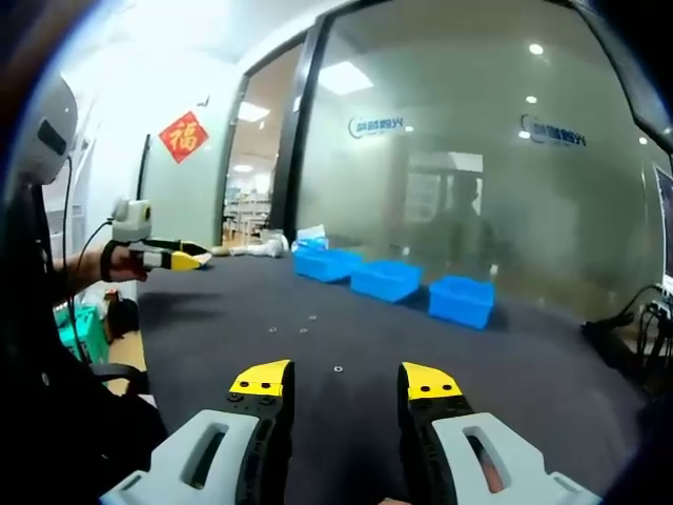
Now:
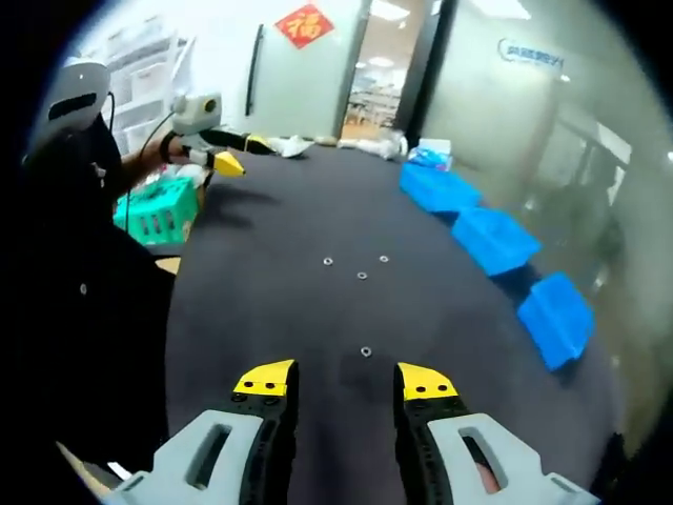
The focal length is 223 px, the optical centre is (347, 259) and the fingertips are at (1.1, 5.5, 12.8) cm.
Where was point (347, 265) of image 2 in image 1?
[288, 328]
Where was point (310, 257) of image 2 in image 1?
[258, 330]
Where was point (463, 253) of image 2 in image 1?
[367, 298]
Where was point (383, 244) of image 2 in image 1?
[306, 309]
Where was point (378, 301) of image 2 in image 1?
[325, 341]
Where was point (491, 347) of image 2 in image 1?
[425, 337]
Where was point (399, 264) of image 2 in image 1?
[326, 318]
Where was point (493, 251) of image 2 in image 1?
[390, 284]
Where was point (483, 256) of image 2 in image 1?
[383, 292]
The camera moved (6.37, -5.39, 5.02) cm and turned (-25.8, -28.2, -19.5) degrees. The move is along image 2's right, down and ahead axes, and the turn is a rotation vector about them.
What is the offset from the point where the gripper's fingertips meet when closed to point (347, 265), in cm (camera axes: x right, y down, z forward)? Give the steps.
Same point in image 1: (288, 328)
Lens distortion: too large to triangulate
Estimated depth: about 25.2 cm
Right of the camera = (x - centre x) * depth / focal length = (347 - 347) * 25.2 / 223 = 0.0 cm
Down from the camera = (y - centre y) * depth / focal length = (265 - 259) * 25.2 / 223 = 0.7 cm
Offset = (right, down, depth) - fingertips = (0.0, 0.7, 25.2) - (1.1, 5.5, 12.8) = (-1.1, -4.8, 12.4) cm
Between the fingers? no
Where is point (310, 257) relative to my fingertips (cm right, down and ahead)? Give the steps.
Same point in image 1: (258, 330)
Lens distortion: too large to triangulate
Estimated depth: about 25.1 cm
Right of the camera = (x - centre x) * depth / focal length = (310 - 347) * 25.1 / 223 = -4.2 cm
Down from the camera = (y - centre y) * depth / focal length = (257 - 259) * 25.1 / 223 = -0.2 cm
Offset = (right, down, depth) - fingertips = (-4.2, -0.2, 25.1) - (1.1, 5.5, 12.8) = (-5.3, -5.7, 12.3) cm
Between the fingers? no
